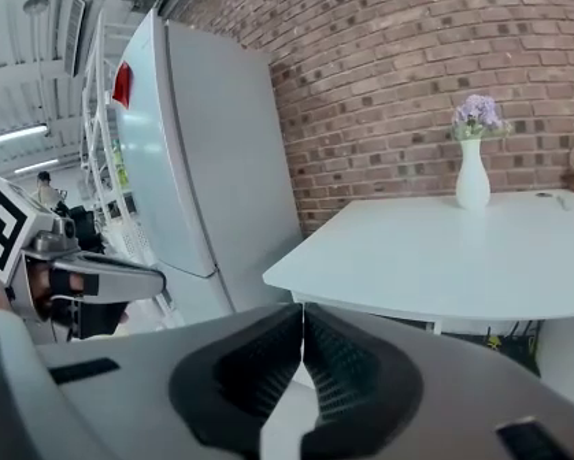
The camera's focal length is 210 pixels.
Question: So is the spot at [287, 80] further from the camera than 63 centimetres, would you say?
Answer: yep

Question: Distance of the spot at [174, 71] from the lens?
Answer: 47.0 centimetres

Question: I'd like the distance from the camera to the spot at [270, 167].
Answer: 84.6 centimetres

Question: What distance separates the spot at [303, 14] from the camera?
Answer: 64.2 centimetres

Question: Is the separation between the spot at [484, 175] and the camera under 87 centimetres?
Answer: yep

